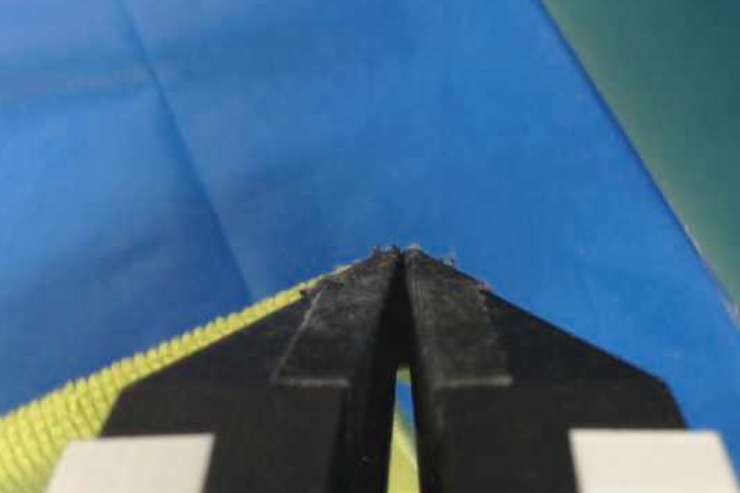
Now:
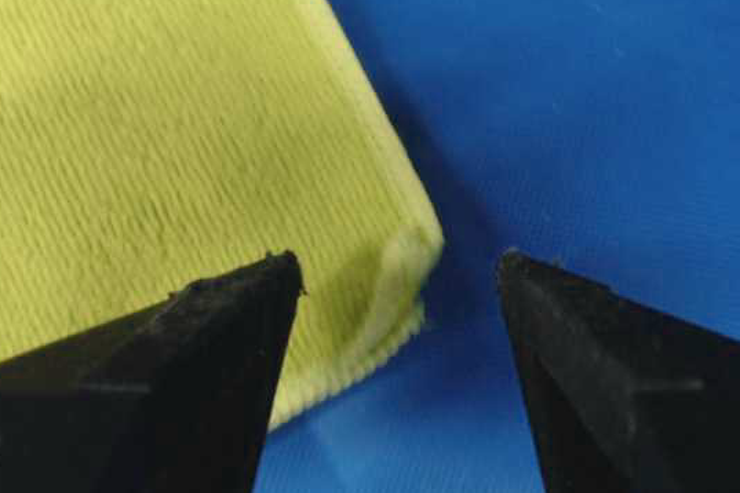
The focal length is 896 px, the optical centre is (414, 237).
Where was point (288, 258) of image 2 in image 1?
on the gripper
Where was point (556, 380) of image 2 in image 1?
on the gripper
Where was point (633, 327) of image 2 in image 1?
on the gripper
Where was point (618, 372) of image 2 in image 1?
on the gripper
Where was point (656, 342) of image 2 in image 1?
on the gripper
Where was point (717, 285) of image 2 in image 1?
out of view
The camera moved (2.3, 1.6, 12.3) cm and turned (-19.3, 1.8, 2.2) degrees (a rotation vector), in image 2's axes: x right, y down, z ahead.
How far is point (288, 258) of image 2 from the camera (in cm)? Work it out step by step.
In image 1: it moves with the camera, so can't triangulate
Depth by eye ≈ 14.5 cm
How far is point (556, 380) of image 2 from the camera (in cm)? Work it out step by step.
In image 1: it moves with the camera, so can't triangulate
Depth by eye ≈ 13.2 cm
